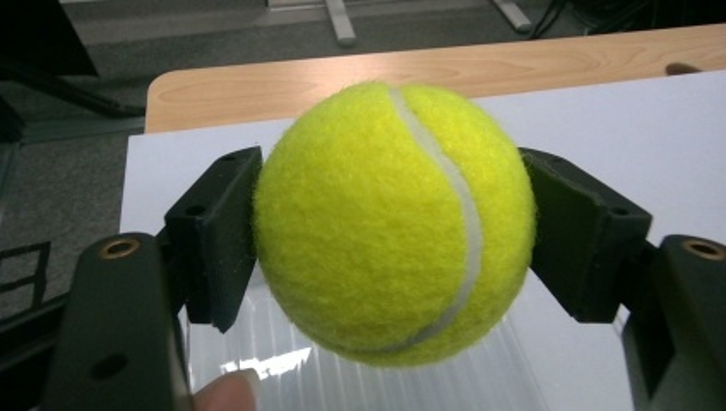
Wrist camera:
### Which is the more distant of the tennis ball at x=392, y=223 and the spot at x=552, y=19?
The spot at x=552, y=19.

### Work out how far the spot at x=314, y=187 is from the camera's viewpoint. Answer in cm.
About 7.8cm.

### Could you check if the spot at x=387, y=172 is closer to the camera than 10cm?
Yes.

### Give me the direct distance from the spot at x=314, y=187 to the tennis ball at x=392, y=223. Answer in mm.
About 18mm.

